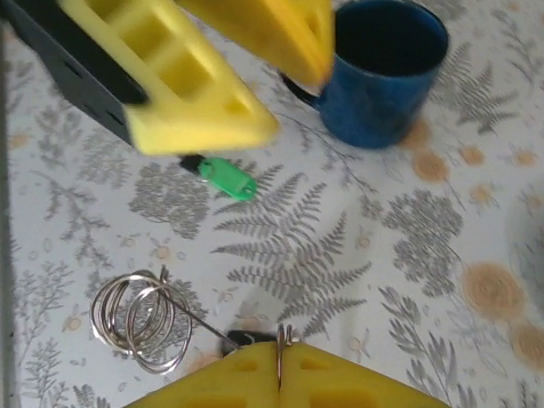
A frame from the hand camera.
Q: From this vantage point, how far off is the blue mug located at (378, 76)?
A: Looks like 290 mm.
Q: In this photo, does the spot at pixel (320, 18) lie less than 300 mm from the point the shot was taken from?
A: yes
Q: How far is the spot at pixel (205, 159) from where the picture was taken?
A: Estimated at 350 mm.
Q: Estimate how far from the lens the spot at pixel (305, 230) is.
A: 327 mm, roughly.
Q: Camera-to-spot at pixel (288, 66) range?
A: 132 mm, roughly.
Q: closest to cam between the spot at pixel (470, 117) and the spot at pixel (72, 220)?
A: The closer one is the spot at pixel (72, 220).
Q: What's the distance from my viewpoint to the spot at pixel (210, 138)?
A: Maybe 109 mm.
